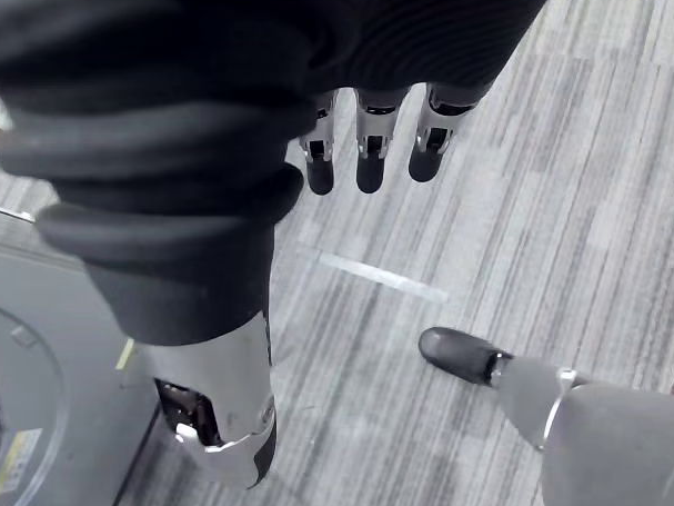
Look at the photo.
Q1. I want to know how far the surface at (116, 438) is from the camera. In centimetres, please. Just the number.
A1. 56.4

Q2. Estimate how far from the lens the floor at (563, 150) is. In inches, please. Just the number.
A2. 23.9

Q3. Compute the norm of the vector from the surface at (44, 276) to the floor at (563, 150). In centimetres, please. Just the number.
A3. 81.8

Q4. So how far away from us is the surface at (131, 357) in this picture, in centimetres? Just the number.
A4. 55.2

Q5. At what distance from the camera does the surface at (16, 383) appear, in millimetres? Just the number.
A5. 413

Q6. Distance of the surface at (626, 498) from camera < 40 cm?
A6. yep

